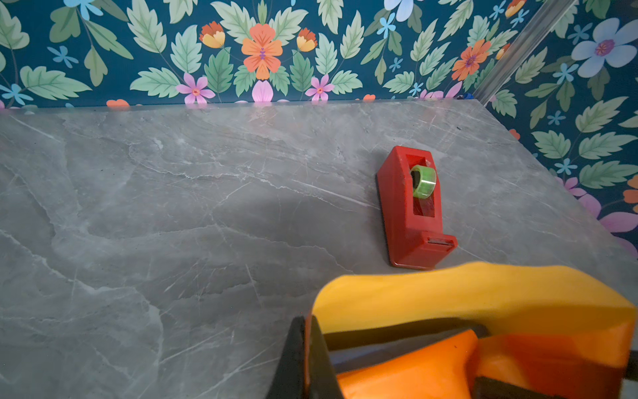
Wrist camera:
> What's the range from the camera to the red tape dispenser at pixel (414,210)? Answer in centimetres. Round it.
Close to 29 centimetres.
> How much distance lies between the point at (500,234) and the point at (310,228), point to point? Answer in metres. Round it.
It's about 0.31 metres.
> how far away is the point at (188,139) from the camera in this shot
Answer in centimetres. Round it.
Roughly 36 centimetres.
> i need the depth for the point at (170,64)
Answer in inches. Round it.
Roughly 15 inches.
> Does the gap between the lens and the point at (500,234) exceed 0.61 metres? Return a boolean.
False
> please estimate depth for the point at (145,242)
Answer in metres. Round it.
Maybe 0.26 metres.
